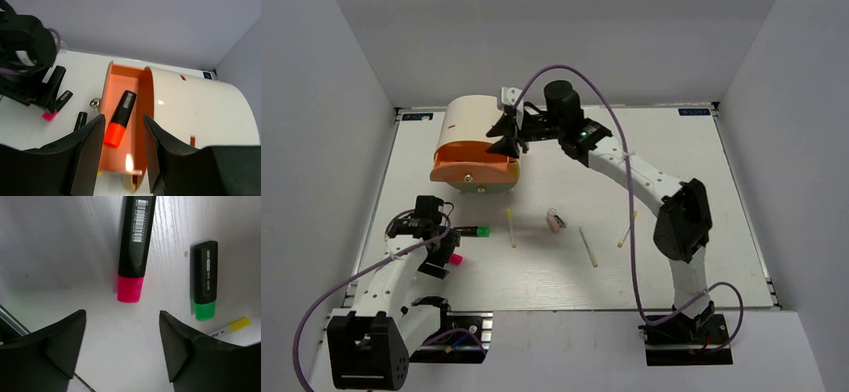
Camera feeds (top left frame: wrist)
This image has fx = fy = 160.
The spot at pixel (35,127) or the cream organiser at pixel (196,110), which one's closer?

the cream organiser at pixel (196,110)

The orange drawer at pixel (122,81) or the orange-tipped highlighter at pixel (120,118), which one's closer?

the orange-tipped highlighter

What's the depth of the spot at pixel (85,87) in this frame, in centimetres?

~51.0 centimetres

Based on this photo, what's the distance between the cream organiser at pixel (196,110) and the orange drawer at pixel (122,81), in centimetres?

~15.1 centimetres

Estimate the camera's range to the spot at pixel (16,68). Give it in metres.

~0.241 metres

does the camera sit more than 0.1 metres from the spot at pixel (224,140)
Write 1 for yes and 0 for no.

1

